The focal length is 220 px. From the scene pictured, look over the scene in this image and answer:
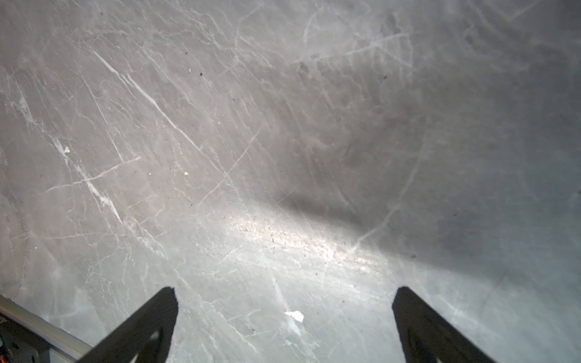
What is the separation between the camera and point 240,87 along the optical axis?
0.14 meters

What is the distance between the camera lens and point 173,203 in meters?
0.17

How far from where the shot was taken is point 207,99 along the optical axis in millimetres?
150

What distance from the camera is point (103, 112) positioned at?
0.18 metres

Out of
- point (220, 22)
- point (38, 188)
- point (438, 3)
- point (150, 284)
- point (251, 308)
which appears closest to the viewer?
point (438, 3)

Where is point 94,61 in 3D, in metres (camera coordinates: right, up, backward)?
(-0.164, 0.094, -0.174)

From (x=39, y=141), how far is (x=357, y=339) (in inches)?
13.03

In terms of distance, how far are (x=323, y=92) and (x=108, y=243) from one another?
0.23 m

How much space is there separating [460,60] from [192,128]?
0.548 ft

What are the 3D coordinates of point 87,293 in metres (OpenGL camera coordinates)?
(-0.210, -0.109, -0.223)

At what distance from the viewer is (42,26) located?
18.5cm

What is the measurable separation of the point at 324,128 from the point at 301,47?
1.87 inches

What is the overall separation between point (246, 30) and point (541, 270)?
8.13 inches

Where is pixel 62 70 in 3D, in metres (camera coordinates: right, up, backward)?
(-0.204, 0.093, -0.186)

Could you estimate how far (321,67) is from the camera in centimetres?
12.6

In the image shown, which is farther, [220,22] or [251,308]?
[251,308]

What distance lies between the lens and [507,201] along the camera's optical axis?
0.11 meters

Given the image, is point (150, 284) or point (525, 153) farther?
point (150, 284)

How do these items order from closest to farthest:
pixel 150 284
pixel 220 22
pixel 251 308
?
pixel 220 22
pixel 251 308
pixel 150 284

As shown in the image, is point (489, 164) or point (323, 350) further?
point (323, 350)

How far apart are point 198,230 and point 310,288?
0.307 feet

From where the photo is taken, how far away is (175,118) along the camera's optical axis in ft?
0.53

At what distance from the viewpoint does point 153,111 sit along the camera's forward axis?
16.5 centimetres
